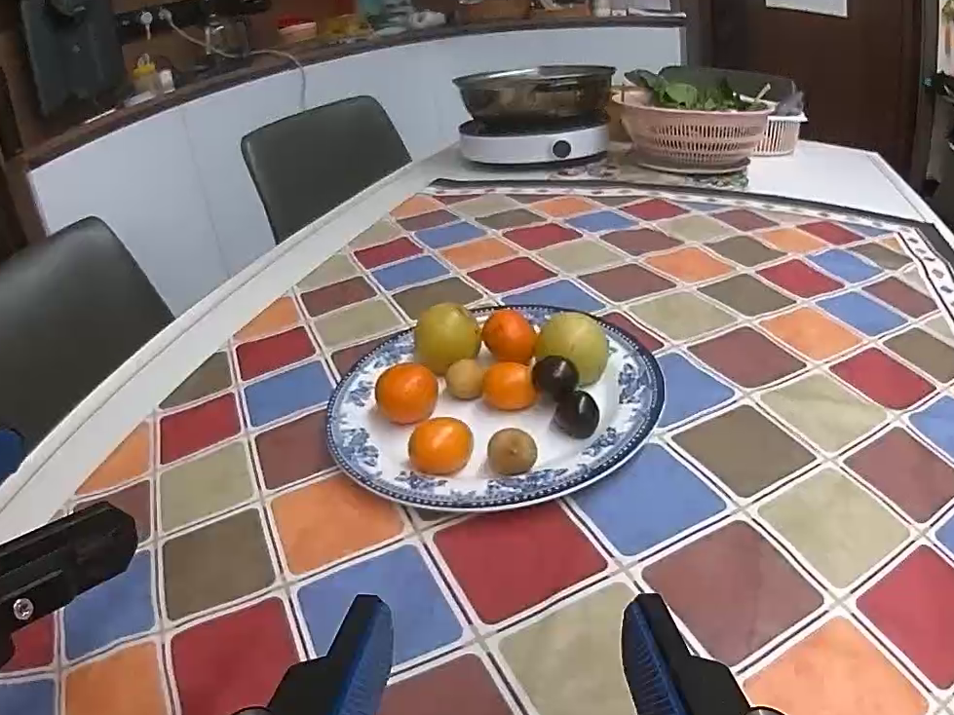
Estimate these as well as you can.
(1) Which way, up or down in the image, would the orange fruit @ column 408, row 390 have to slide to end up at the steel pot @ column 533, row 95?
Solution: Up
(2) Direction check: does moving the blue-and-white plate @ column 364, row 442 to the steel pot @ column 533, row 95 mean going left or right in the image?
Solution: Right
(3) Using the blue-and-white plate @ column 364, row 442 as the baseline, is the steel pot @ column 533, row 95 farther from the camera or closer to it?
Solution: Farther
(4) From this view, does the orange fruit @ column 408, row 390 appear wider than 8.5 cm?
Solution: No
(5) From the camera's viewpoint, does the orange fruit @ column 408, row 390 sit closer or farther than the steel pot @ column 533, row 95?
Solution: Closer
(6) relative to the steel pot @ column 533, row 95, is the blue-and-white plate @ column 364, row 442 down or up in the photo
Solution: Down
